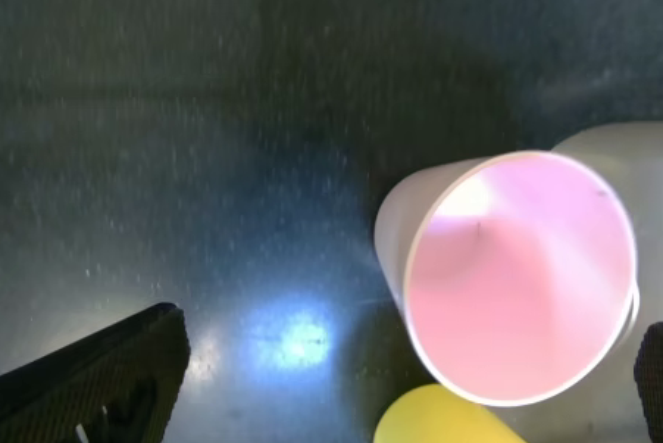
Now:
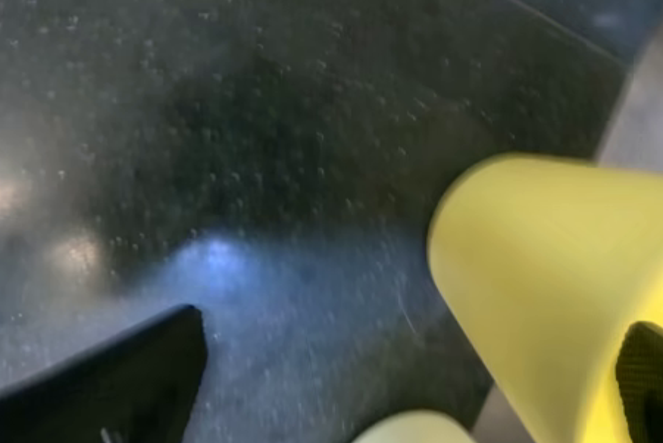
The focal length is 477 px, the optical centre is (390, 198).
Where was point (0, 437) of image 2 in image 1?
on the gripper
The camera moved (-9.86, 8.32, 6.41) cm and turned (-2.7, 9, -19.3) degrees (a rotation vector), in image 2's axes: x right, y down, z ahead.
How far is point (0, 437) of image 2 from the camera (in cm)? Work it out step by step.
In image 1: it moves with the camera, so can't triangulate
Estimated depth ≈ 6.5 cm
